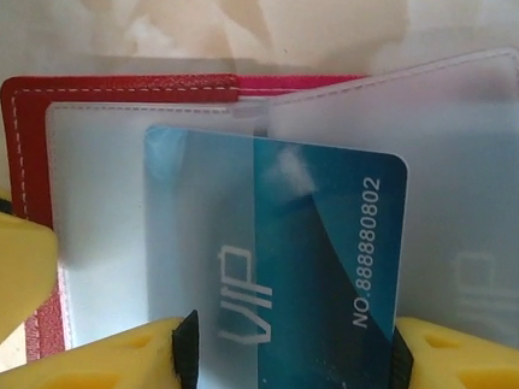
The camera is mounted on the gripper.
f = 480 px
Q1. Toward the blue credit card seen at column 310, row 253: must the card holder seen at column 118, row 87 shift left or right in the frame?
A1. right

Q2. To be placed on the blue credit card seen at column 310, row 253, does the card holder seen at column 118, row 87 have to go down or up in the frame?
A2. down

